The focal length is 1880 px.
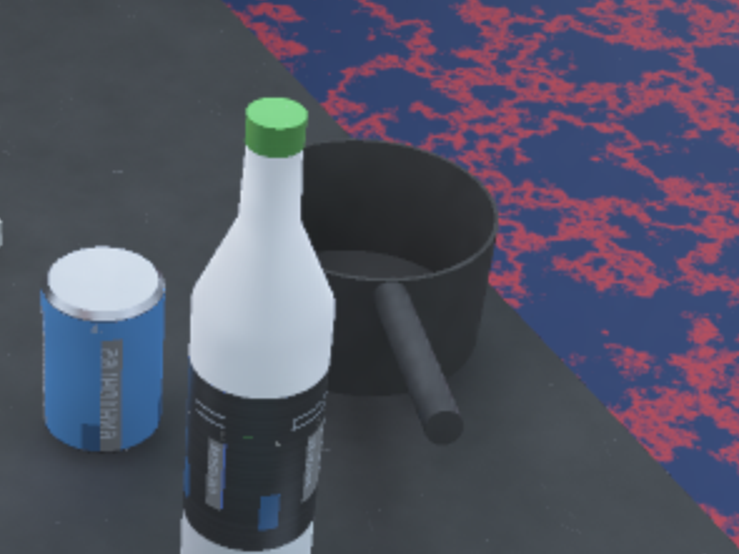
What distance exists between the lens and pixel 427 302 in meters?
1.193

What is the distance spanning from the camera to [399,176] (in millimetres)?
1320

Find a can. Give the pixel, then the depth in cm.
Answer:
(103,349), 110.8 cm

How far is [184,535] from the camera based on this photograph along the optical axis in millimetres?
1073

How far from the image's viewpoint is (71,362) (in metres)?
1.117

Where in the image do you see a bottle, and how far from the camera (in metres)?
[256,379], 0.974 metres

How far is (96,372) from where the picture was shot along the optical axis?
1.117 metres

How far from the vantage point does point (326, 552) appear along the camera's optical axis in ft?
3.631

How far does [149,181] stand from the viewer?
141.5cm

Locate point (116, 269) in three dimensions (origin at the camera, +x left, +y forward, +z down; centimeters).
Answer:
(15.3, 113.2, -0.5)

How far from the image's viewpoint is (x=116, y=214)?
1.376m

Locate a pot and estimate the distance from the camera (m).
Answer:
[399,234], 1.345 m
